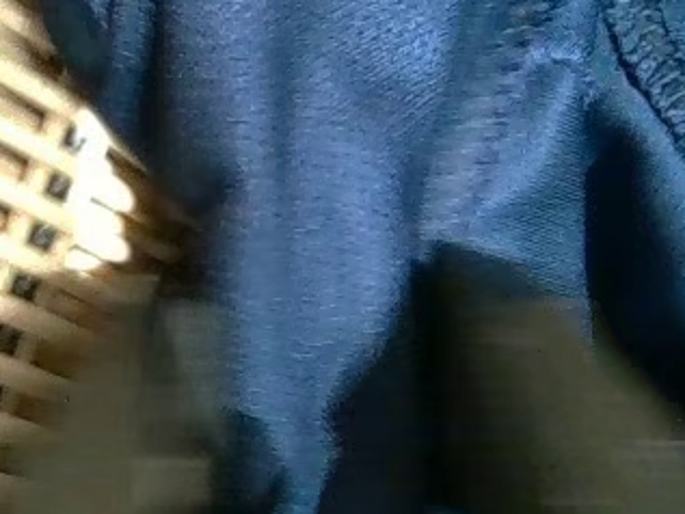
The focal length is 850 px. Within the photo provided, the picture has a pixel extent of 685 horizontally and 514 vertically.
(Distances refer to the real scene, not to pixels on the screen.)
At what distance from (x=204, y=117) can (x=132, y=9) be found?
0.042 feet

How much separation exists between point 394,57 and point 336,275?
24mm

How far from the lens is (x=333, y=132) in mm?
89

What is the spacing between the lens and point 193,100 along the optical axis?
83 millimetres

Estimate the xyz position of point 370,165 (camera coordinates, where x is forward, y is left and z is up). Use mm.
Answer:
(91, -3, 10)

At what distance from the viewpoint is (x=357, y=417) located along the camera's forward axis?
8.9 cm

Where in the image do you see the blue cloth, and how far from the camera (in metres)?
(338, 3), 0.088 metres

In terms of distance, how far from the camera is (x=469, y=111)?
10.1 cm

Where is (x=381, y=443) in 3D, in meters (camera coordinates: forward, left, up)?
(0.089, -0.004, -0.019)

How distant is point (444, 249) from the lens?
9.7cm

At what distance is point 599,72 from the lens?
0.357 ft

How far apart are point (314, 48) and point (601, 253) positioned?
4.6 cm

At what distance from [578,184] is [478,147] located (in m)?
0.015

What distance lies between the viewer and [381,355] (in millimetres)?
91

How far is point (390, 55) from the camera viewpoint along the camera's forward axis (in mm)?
91
